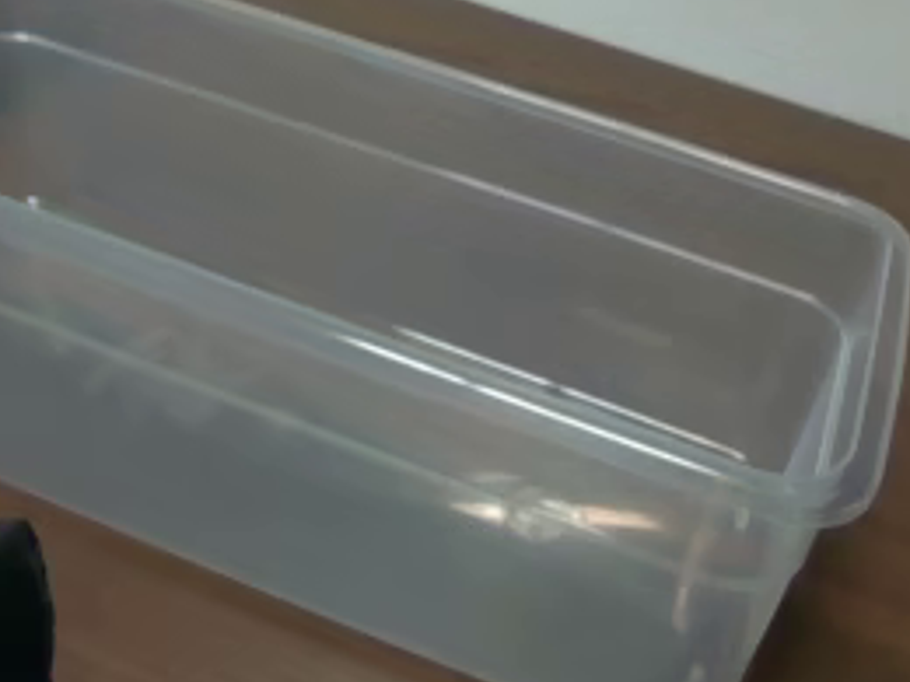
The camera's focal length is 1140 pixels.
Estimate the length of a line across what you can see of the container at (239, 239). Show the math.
Actual span: about 15.4 cm
Opposite edges: (157, 544), (327, 33)
Apparent span = sqrt((327 - 157)^2 + (544 - 33)^2) = 539 px
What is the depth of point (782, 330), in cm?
34.1
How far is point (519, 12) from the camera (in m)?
0.661
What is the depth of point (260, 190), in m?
0.381
